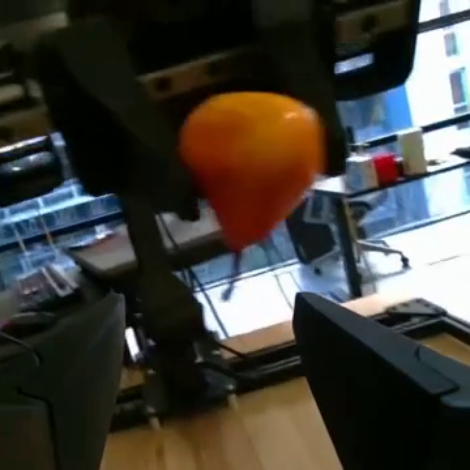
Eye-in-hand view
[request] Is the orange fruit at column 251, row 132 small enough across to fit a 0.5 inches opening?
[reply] nope
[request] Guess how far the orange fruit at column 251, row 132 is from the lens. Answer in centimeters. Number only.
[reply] 8.8
